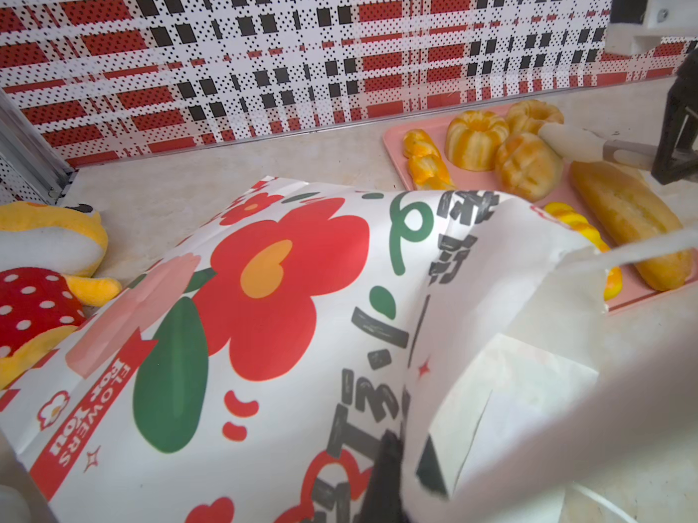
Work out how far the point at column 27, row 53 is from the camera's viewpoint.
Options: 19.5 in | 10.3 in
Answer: 19.5 in
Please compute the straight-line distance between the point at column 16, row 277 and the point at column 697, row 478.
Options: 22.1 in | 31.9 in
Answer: 22.1 in
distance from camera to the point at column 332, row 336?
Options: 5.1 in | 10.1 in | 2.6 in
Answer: 5.1 in
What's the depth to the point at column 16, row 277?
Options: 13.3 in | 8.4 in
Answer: 13.3 in
